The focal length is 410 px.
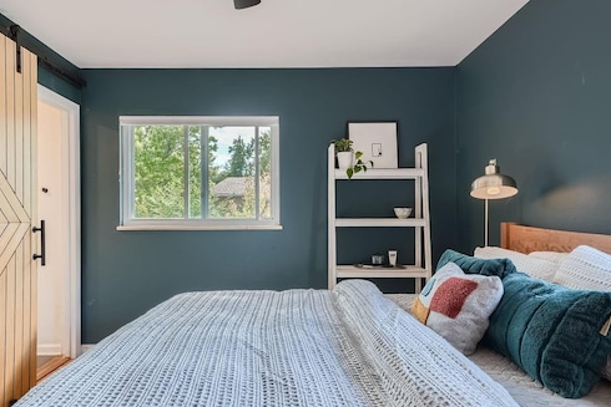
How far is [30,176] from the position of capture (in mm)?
2485

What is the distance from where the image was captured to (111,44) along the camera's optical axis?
2835 mm

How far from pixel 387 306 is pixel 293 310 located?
1.41 feet

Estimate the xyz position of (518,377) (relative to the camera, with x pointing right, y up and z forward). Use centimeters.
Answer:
(61, -51, 120)

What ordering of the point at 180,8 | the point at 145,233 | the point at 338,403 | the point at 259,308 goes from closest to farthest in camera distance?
the point at 338,403
the point at 259,308
the point at 180,8
the point at 145,233

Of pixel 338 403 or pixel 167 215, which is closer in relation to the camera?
pixel 338 403

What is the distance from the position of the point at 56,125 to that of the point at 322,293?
2.55 m

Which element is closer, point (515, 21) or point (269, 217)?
point (515, 21)

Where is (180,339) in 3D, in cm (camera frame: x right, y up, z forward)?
(-43, -46, 135)

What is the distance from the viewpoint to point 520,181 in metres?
2.54

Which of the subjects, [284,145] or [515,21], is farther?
[284,145]

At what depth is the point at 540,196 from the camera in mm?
2331

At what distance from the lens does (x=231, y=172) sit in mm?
3431

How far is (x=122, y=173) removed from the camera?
10.9 feet

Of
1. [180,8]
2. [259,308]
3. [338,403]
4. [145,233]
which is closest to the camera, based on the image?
[338,403]

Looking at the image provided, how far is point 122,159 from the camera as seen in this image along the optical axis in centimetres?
333

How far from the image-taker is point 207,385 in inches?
38.9

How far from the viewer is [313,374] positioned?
1.09 metres

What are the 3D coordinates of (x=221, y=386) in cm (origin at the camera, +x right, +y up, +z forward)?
(-21, -46, 99)

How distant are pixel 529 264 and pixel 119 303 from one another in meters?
2.94

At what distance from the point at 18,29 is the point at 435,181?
3.12m

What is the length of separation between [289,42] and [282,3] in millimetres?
550

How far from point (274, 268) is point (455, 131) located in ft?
6.12
